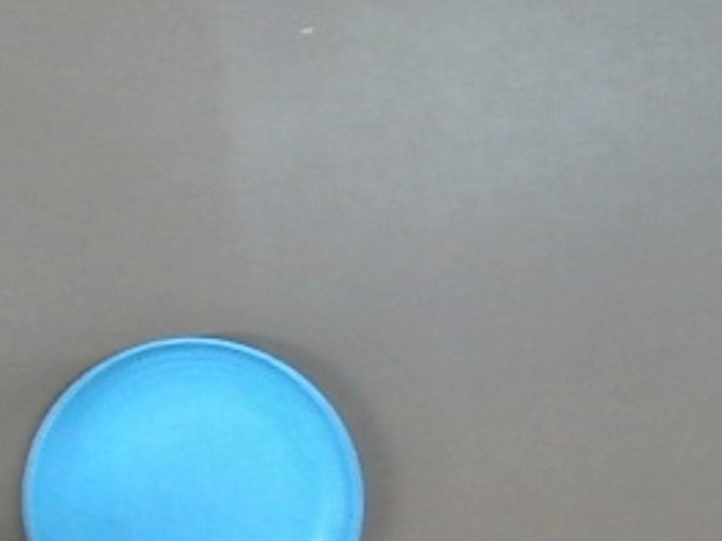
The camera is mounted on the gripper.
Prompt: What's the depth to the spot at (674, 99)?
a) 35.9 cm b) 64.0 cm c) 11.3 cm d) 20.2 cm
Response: b) 64.0 cm

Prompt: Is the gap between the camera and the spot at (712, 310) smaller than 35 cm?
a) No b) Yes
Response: a) No

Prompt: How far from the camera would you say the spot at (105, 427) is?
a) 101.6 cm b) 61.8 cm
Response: b) 61.8 cm

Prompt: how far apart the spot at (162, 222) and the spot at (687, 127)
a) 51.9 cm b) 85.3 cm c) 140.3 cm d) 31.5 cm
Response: d) 31.5 cm

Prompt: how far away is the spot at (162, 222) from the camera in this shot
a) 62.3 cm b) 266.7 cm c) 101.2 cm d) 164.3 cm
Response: a) 62.3 cm

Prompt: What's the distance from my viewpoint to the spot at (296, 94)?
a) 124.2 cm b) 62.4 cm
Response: b) 62.4 cm

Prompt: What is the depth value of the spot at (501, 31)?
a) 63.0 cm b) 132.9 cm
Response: a) 63.0 cm

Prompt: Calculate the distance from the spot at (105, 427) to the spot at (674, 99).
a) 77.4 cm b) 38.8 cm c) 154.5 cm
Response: b) 38.8 cm

